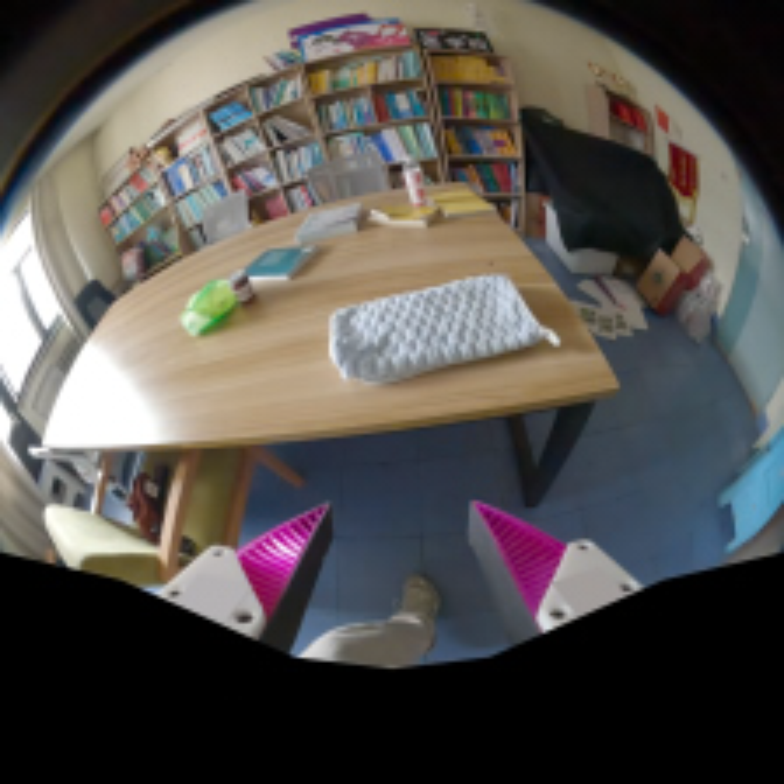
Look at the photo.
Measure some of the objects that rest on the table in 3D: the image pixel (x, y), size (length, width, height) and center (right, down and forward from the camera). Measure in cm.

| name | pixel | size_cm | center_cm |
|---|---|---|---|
| white quilted pouch | [397, 337] | [36.7, 18.0, 5.2] | [7.9, -11.5, 51.2] |

